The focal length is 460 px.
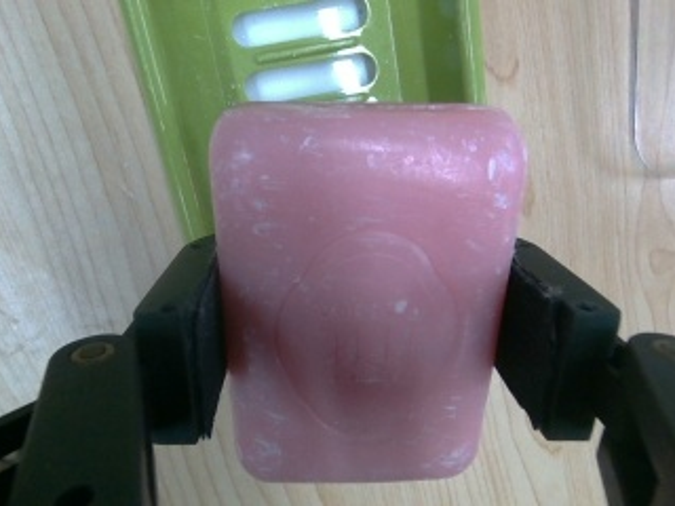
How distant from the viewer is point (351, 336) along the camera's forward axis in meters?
0.07

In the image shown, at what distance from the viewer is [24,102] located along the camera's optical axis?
0.14 metres

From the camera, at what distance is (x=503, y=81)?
168mm

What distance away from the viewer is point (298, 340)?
74 mm

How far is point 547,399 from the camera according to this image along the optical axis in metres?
0.07

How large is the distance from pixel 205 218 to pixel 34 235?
72mm

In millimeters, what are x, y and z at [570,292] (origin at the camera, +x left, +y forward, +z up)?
(-36, 72, -6)

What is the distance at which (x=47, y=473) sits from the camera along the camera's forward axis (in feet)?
0.15

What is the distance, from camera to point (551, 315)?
0.07 metres

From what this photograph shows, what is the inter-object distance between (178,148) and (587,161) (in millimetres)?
153

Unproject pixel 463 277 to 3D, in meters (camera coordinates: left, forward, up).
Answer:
(-0.019, 0.069, -0.004)

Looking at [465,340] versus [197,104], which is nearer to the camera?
[465,340]

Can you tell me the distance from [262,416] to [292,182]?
4.3 centimetres

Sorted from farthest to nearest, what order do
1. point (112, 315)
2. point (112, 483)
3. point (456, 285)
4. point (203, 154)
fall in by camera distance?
point (112, 315)
point (203, 154)
point (456, 285)
point (112, 483)

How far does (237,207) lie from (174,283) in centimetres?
1.6

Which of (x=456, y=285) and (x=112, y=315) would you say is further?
(x=112, y=315)

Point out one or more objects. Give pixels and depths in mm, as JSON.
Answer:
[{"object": "green soap dish", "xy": [306, 64], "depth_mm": 146}, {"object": "pink soap bar", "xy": [363, 289], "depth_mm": 70}]

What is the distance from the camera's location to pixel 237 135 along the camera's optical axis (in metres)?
0.07
